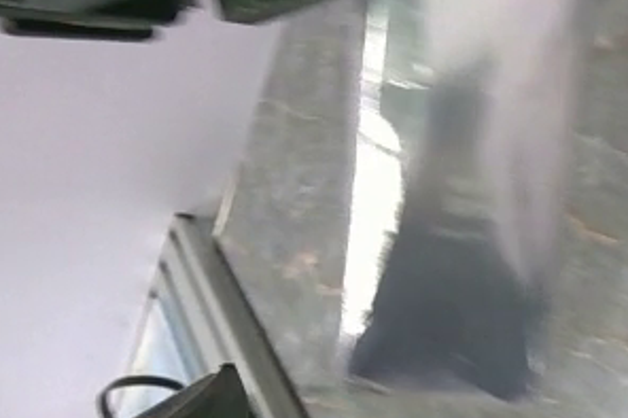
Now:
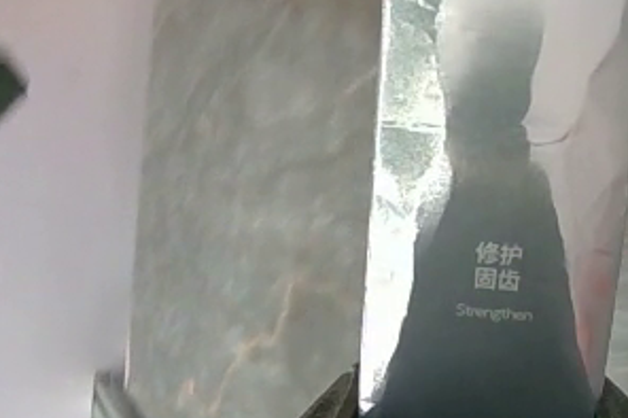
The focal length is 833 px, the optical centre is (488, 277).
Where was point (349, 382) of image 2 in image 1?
on the gripper
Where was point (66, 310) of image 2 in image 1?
[165, 137]
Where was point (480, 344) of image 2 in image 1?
moved
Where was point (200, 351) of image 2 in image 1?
[333, 224]
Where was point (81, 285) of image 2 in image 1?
[186, 114]
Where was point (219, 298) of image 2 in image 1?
hidden
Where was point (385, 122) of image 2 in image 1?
moved
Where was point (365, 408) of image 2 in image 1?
on the gripper
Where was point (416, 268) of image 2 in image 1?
moved
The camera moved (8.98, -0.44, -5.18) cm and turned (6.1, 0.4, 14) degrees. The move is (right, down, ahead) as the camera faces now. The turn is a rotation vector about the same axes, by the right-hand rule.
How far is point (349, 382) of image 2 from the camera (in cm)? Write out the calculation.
Same point in image 1: it moves with the camera, so can't triangulate
Depth: about 13.9 cm
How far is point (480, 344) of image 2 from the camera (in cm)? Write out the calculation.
Same point in image 1: it moved, so can't triangulate
Depth: about 11.7 cm
